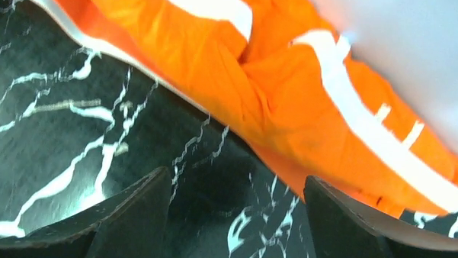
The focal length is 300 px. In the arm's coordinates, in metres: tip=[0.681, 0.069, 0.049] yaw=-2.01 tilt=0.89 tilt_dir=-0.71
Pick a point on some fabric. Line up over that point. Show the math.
Fabric: at (222, 25)
Where the gripper would land: (218, 174)
Gap right in the image ≈ -0.007 m
Gap up in the image ≈ 0.074 m
Image right, in the arm's axes = (cos(yaw), sin(yaw)) = (cos(-2.01), sin(-2.01)) = (-0.425, -0.905)
Image up, in the arm's axes = (-sin(yaw), cos(yaw)) = (0.905, -0.425)
Move = gap right × image right + gap up × image up = -0.007 × (-0.425, -0.905) + 0.074 × (0.905, -0.425) = (0.070, -0.025) m
New position = tip + move = (0.681, 0.069) + (0.070, -0.025) = (0.751, 0.044) m
Distance to move = √(0.070² + (-0.025)²) = 0.074 m
Lined up to begin with (within 0.02 m)? 0.074 ≥ 0.02, so no
